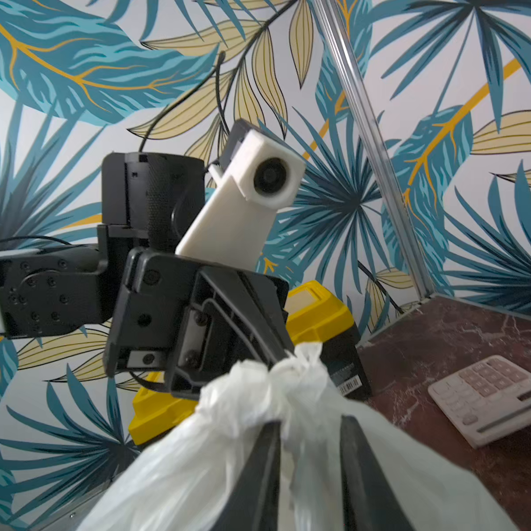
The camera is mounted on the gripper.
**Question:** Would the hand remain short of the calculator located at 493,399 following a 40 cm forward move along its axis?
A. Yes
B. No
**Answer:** B

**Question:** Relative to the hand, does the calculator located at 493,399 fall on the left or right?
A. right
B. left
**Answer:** A

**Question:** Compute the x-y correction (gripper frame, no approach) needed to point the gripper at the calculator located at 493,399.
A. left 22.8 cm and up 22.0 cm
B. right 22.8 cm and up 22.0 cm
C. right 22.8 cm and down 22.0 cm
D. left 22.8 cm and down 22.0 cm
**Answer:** C

